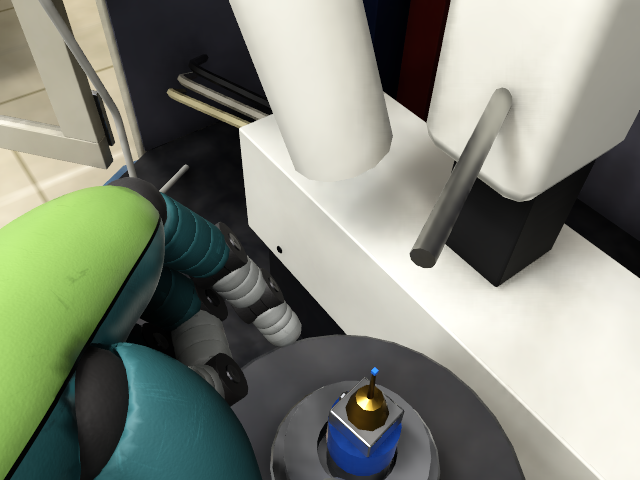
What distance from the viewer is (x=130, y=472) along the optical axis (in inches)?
3.59

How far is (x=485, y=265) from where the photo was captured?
39.2 cm

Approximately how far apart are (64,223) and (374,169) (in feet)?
1.24

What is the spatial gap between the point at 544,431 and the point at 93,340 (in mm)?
306

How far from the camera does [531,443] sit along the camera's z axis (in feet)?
1.15

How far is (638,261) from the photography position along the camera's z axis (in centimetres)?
73.5

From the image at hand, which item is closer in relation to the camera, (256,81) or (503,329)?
(503,329)

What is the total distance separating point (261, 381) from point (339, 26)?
0.18m

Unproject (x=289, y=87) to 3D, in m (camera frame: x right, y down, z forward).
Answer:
(-0.015, -0.077, 0.295)

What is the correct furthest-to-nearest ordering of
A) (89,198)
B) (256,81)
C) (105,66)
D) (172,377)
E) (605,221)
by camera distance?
(105,66), (256,81), (605,221), (89,198), (172,377)

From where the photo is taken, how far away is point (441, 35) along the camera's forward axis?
76.3 cm

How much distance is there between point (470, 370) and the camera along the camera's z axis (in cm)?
37.1

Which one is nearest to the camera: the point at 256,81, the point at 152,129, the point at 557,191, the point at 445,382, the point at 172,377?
the point at 172,377

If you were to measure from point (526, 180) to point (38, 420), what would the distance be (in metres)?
0.26

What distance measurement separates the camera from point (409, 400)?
0.992 feet

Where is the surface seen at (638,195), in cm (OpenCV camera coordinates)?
(39.9, -5.6, 73.0)

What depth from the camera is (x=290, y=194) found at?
1.563 feet

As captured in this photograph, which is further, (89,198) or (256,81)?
(256,81)

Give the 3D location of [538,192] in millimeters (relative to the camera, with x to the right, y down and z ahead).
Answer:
(113, -25, 302)

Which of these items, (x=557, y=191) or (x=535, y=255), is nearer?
(x=557, y=191)

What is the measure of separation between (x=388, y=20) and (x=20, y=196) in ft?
6.06

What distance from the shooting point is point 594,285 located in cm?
39.9

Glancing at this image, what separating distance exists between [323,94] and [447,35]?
0.224 feet
